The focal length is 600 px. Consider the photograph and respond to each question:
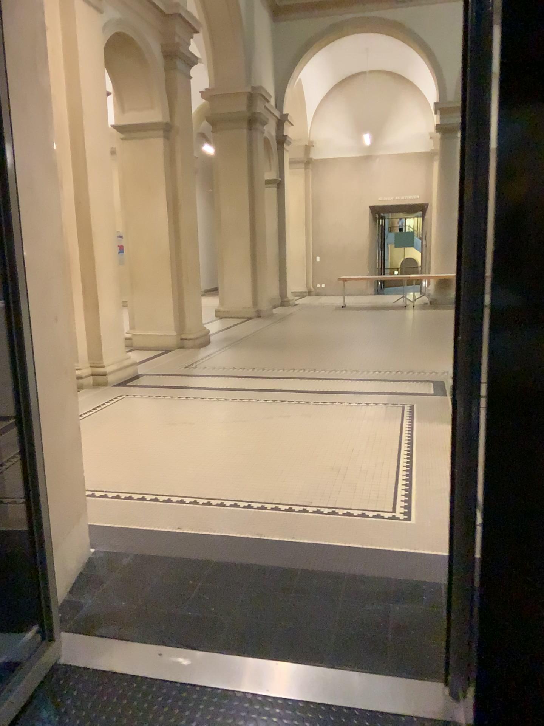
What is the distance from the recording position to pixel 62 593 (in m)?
2.47

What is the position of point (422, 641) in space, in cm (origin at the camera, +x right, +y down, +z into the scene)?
(53, 99, 212)

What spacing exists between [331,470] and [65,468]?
1.78 m

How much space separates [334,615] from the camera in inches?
90.5

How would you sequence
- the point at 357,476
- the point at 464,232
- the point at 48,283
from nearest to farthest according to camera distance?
the point at 464,232, the point at 48,283, the point at 357,476

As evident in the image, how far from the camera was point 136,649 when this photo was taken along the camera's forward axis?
6.97 ft

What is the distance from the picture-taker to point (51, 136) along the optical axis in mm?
2455

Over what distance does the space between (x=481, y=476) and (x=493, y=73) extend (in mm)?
997

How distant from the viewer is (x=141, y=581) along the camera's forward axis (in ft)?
8.48

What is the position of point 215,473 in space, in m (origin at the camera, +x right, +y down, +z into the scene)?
(-0.37, 0.72, 3.82)

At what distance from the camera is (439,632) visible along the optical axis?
2.14 meters

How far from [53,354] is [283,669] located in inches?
58.1

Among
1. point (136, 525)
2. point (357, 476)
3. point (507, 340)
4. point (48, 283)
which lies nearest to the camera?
point (507, 340)

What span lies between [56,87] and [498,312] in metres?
2.18

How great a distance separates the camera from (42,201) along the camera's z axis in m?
2.29

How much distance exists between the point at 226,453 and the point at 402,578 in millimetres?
1885

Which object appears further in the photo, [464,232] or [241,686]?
[241,686]

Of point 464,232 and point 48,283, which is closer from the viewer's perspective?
point 464,232

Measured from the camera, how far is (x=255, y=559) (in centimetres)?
276

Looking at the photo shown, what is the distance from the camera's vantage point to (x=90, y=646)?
214 cm

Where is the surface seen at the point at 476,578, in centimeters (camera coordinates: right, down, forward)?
(48, 52, 143)

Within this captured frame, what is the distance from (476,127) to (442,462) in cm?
271

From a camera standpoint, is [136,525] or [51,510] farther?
[136,525]
